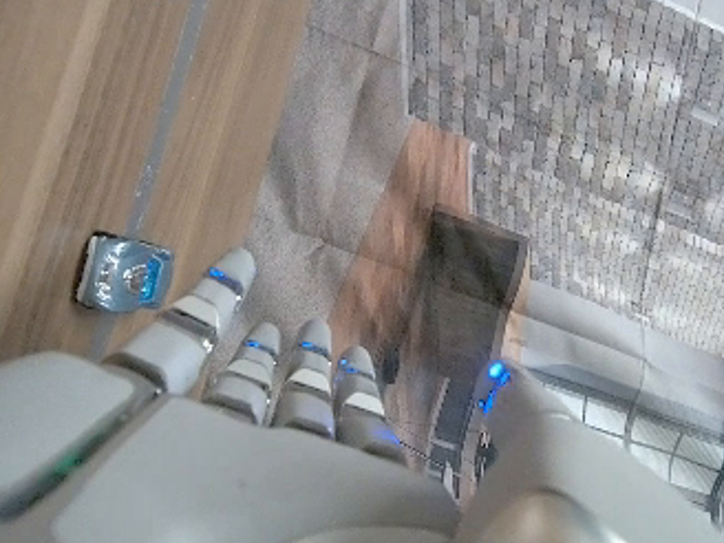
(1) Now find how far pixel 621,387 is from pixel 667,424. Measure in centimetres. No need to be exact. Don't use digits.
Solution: seven centimetres
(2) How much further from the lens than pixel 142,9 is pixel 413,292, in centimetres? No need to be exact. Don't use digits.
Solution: thirty-four centimetres
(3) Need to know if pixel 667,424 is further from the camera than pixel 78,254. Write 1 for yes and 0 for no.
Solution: 1
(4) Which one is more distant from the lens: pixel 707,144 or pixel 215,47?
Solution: pixel 707,144
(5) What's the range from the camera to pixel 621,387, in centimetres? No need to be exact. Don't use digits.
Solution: fifty-six centimetres
